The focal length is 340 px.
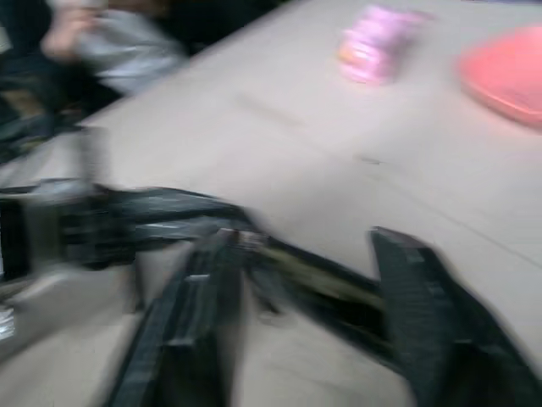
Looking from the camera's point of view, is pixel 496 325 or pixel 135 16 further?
pixel 135 16

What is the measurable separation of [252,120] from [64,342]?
0.309 m

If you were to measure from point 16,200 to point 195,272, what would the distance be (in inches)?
5.82

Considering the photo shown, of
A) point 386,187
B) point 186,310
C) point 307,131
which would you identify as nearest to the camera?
point 186,310

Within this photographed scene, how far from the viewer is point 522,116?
1.013ft

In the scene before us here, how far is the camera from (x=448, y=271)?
73 mm

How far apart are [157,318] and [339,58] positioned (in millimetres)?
487

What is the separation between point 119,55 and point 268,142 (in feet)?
2.445

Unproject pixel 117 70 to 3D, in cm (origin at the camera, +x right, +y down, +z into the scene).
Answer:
(-42.2, -37.3, 92.7)

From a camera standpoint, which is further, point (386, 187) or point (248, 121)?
point (248, 121)

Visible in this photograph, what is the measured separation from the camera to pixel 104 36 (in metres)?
0.882

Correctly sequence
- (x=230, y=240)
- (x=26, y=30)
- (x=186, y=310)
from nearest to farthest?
1. (x=186, y=310)
2. (x=230, y=240)
3. (x=26, y=30)

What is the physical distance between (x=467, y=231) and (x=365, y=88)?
0.230 m

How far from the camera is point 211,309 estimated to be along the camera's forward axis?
2.55 inches

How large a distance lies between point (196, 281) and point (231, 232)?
0.95 inches

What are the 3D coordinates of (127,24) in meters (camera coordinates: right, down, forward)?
(-0.376, -0.481, 0.883)

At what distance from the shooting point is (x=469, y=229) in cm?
25.4

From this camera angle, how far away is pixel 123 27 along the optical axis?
2.904ft

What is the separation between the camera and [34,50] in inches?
33.97

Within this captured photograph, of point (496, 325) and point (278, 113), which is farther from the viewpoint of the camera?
point (278, 113)

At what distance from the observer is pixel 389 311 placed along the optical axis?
86 millimetres

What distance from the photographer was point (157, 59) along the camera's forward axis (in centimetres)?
95.0

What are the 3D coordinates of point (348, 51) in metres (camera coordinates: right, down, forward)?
(0.098, -0.185, 0.403)
